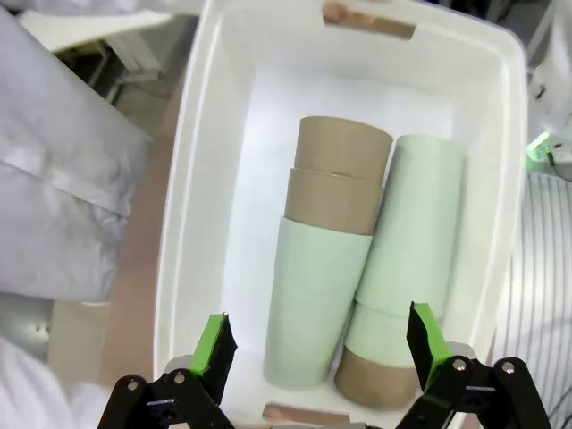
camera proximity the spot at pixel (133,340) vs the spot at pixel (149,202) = The spot at pixel (133,340)
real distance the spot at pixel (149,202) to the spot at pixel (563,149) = 88 centimetres
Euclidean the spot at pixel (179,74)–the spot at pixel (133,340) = 187 centimetres
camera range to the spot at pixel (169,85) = 185 centimetres
